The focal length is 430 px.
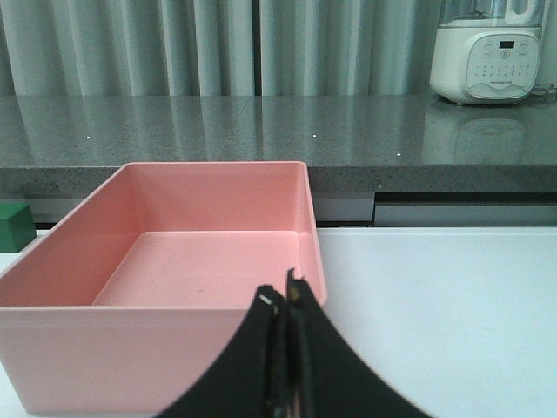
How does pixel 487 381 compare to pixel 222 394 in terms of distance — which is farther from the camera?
pixel 487 381

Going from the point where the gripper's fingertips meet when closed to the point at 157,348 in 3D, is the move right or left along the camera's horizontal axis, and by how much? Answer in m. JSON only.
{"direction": "left", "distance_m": 0.083}

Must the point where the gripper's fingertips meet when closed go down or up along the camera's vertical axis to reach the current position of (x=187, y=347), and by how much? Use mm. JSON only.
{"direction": "down", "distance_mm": 69}

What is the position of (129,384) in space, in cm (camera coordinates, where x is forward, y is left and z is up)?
(30.8, 10.4, -13.2)

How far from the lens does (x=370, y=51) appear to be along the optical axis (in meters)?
1.14

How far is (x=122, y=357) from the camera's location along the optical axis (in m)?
0.30

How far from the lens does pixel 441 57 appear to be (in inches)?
37.62

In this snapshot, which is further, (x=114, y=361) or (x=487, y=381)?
(x=487, y=381)

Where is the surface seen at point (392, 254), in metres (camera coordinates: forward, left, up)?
(0.538, -0.147, -0.070)

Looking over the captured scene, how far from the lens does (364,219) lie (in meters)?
0.61

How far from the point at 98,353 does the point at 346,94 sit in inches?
39.12

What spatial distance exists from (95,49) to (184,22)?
0.25m

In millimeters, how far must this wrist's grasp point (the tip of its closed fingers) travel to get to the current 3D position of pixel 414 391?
276

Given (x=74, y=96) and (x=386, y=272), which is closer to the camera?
(x=386, y=272)

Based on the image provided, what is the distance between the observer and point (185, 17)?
112.5 centimetres

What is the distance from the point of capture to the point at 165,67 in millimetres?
1169

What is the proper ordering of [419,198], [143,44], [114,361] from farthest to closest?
[143,44], [419,198], [114,361]

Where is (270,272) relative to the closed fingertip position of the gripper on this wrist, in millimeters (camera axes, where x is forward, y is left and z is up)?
(383, 10, -53)

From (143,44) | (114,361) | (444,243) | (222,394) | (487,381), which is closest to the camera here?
(222,394)

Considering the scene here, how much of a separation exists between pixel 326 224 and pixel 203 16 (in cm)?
73.9

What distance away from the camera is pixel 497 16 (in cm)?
87.6

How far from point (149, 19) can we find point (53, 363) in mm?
1014

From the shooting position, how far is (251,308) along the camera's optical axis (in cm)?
9.7

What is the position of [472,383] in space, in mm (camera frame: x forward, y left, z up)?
(347, -158, -148)

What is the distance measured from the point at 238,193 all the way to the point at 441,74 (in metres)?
0.63

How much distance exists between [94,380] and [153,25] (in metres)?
1.02

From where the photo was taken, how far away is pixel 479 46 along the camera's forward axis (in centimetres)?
86.3
